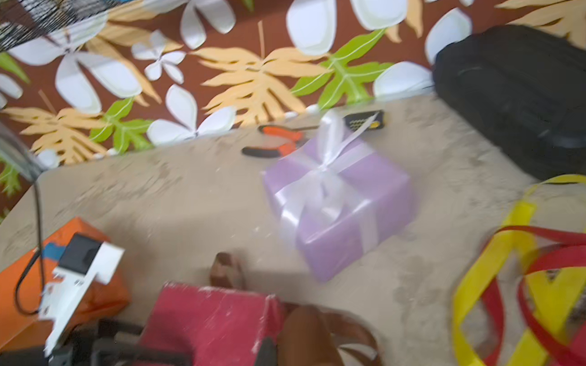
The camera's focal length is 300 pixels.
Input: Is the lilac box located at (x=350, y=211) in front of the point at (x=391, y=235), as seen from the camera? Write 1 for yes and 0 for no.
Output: 1
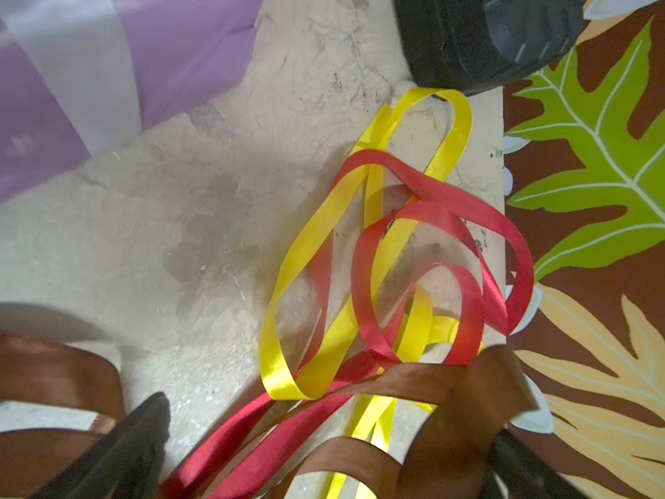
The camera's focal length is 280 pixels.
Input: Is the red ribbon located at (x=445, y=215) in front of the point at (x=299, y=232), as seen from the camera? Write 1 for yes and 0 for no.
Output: 0
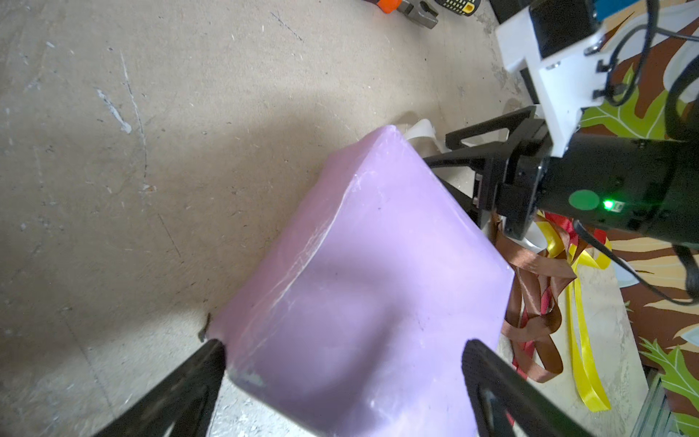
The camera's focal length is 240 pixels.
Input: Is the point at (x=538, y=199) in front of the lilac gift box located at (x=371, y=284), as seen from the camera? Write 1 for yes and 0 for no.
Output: 0
